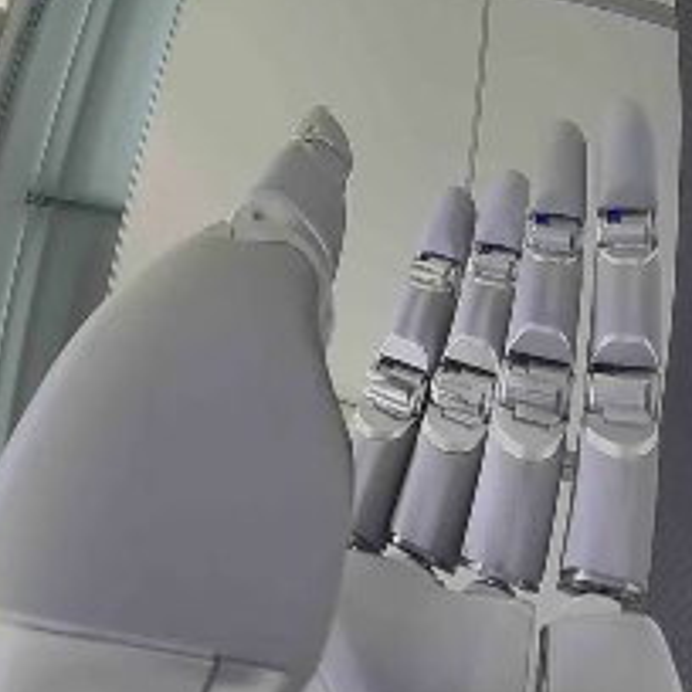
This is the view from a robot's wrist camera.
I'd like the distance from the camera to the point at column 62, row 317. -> 160.3 centimeters
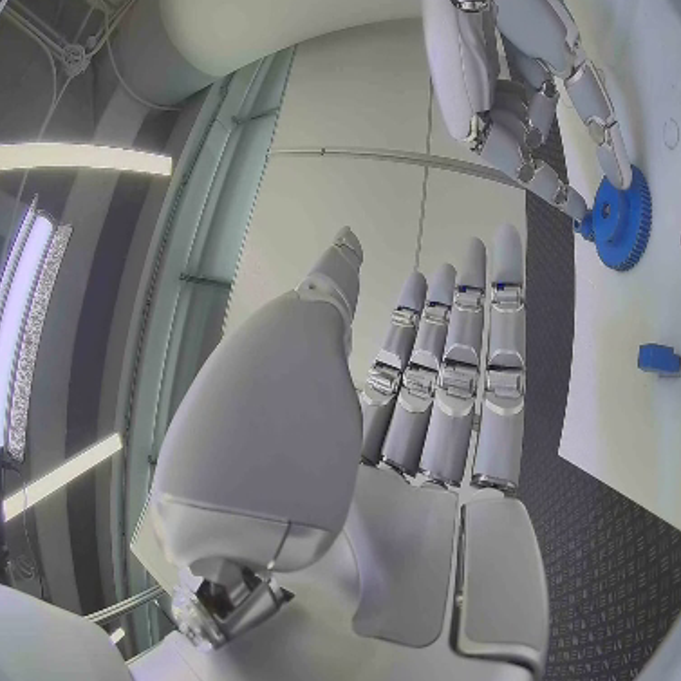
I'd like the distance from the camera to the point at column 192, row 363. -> 161.0 centimeters
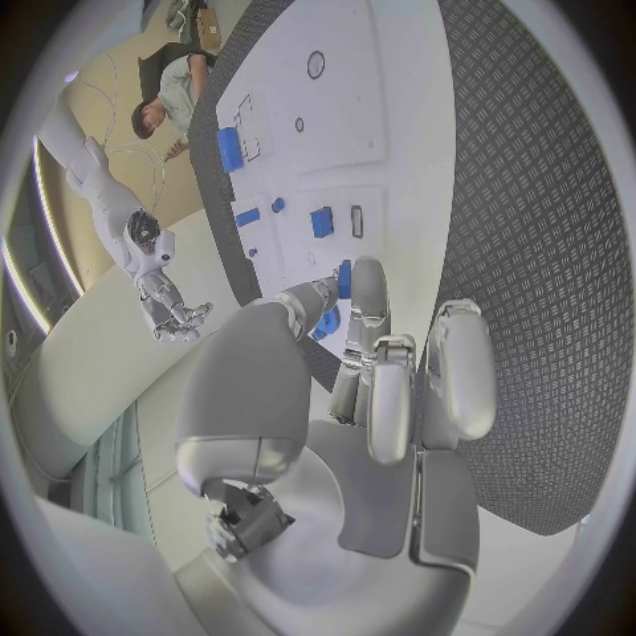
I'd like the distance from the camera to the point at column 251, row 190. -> 25.8 centimeters
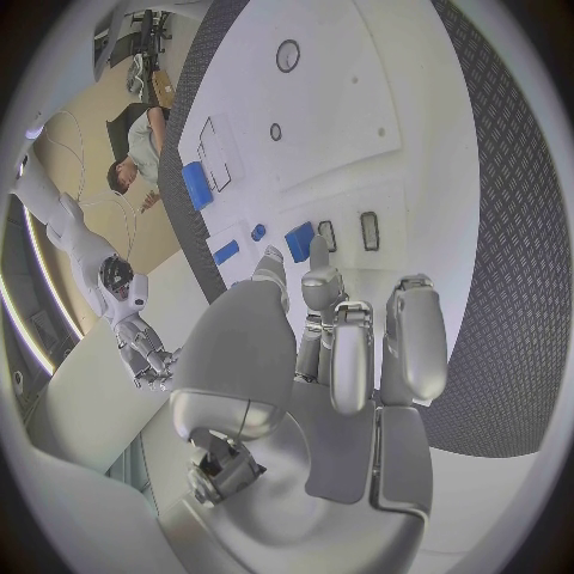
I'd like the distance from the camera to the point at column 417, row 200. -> 7.6 centimeters
